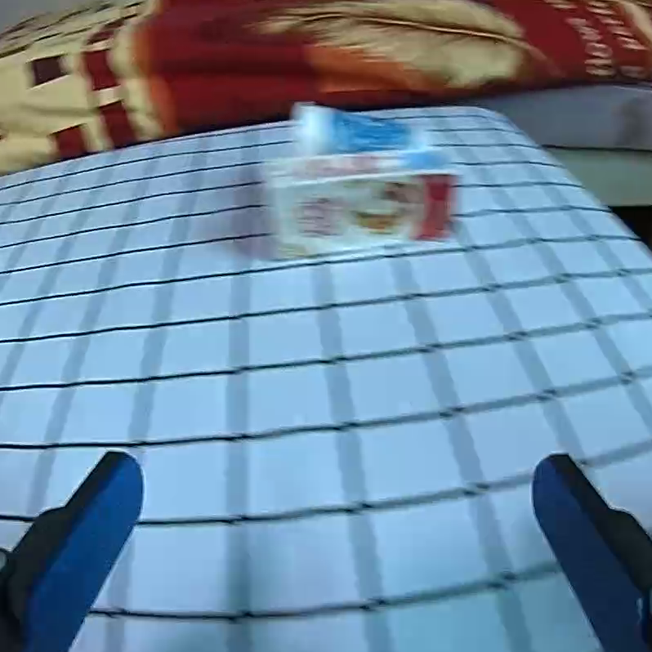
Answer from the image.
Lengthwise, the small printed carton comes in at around 11 centimetres.
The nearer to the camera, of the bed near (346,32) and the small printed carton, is the small printed carton.
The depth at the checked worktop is 21 centimetres.
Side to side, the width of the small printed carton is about 6 centimetres.
